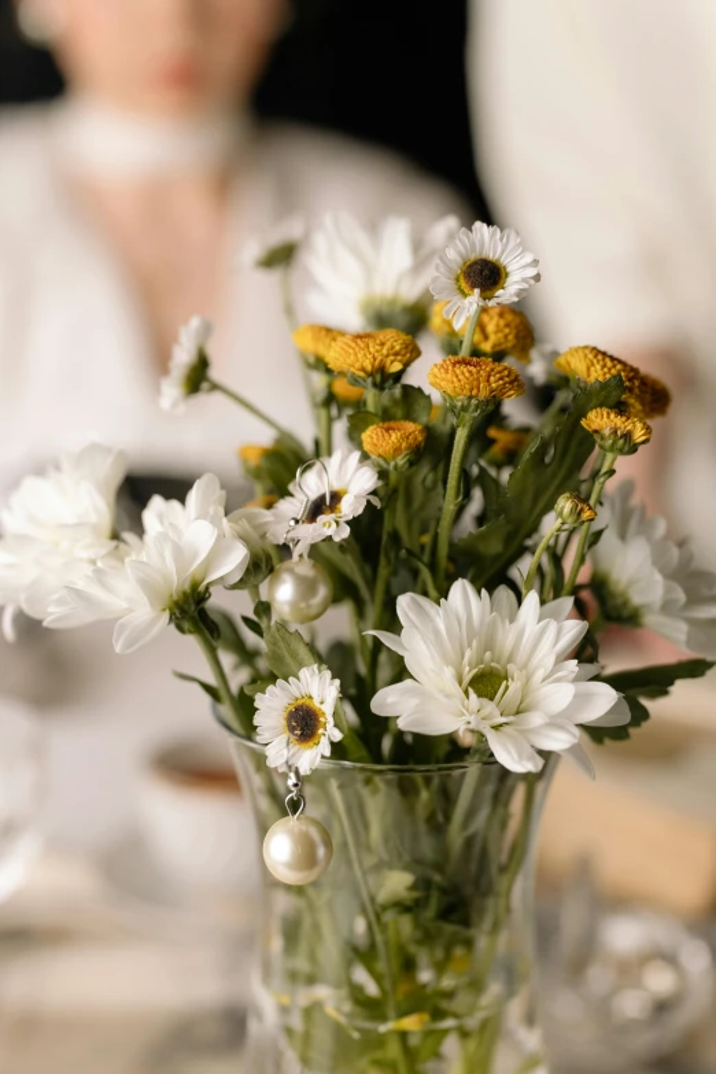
Tell me how wide the pearl drop earring at [296, 841] is. 1.4 cm
Tell me how wide the pearl earring at [302, 574] is. 1.1 cm
What's the overall length of the white chrysanthemum at [493, 672]? 5.0 cm
Estimate the actual length of the pearl earring at [302, 574]. 3.3 cm
Quick one: depth of the pearl drop earring at [296, 841]? 33.5 cm
